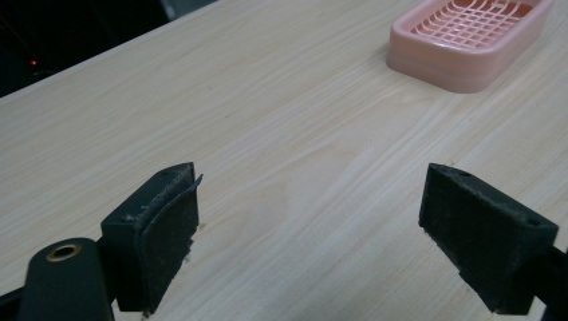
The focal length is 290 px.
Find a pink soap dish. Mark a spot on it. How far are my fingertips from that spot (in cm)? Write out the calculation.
Where the fingertips would meet: pixel (308, 179), depth ≈ 11.4 cm
Pink soap dish: pixel (433, 55), depth ≈ 22.1 cm
Ahead = object depth − fingertip depth = 22.1 − 11.4 = 10.7 cm
Right of the fingertips ≈ 10.4 cm
Down from the fingertips ≈ -8.8 cm
Straight-line distance = √(ahead² + right² + down²) = √(10.7² + 10.4² + (-8.8)²) = 17.3 cm
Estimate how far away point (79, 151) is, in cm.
26.1
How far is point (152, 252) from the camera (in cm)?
6.6
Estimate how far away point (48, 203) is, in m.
0.226
